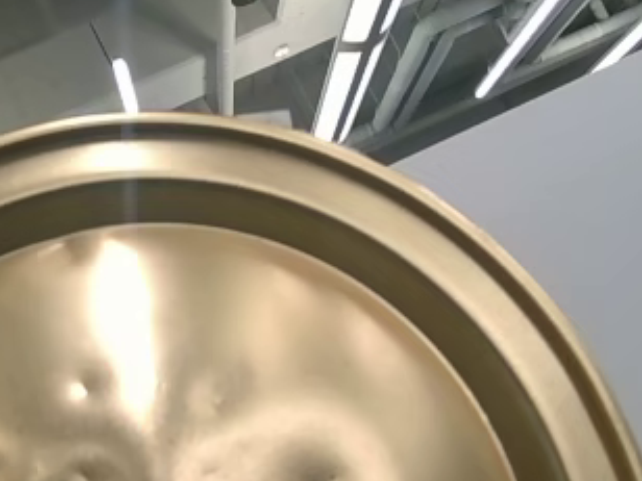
- the spot at pixel (263, 26) camera depth: 11 ft
- sensor-to-spot at pixel (636, 32) distance: 15 ft
- the spot at pixel (615, 92) distance from viewpoint: 2 ft
- range to the spot at pixel (597, 55): 15 ft
- further back: the spot at pixel (622, 105) or the golden lid at (372, 459): the spot at pixel (622, 105)
- closer: the spot at pixel (253, 40) or the spot at pixel (180, 1): the spot at pixel (180, 1)
- line length the spot at pixel (597, 55) to the golden lid at (372, 459): 15 ft
- dist the spot at pixel (253, 40) to the spot at pixel (622, 105): 10 ft
